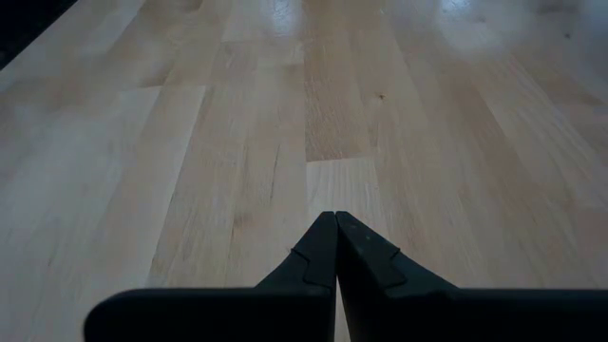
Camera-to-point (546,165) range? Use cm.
It's 17.9 cm away.
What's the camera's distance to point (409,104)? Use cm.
About 22.5 cm.
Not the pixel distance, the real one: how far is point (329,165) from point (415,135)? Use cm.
It's about 6.2 cm.
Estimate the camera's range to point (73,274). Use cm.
That's 16.7 cm.
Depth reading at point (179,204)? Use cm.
About 19.0 cm.
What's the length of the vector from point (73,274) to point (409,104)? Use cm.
My estimate is 23.6 cm.
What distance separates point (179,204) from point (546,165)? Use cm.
22.1 cm
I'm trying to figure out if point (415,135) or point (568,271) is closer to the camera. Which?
The closer one is point (568,271).
